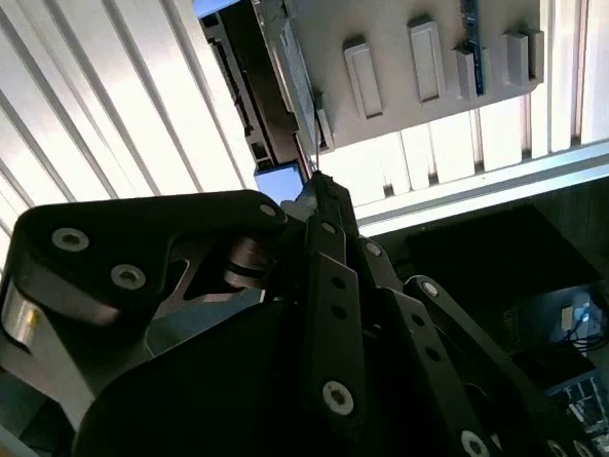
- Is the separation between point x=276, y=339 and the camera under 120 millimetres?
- yes
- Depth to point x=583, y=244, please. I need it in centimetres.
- 132.7 centimetres
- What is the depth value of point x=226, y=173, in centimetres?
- 35.5 centimetres
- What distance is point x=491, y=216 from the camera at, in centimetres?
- 129.4 centimetres
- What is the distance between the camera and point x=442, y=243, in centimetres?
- 129.7 centimetres
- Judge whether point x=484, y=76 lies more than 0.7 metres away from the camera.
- no
